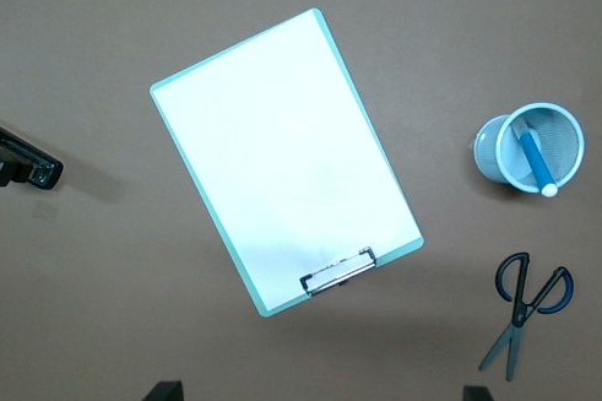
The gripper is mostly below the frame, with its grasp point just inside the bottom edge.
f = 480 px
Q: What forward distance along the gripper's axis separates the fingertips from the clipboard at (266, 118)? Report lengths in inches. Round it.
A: approximately 16in
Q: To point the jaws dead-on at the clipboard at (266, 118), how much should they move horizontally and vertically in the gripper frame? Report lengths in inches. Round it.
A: 4in left and 5in up
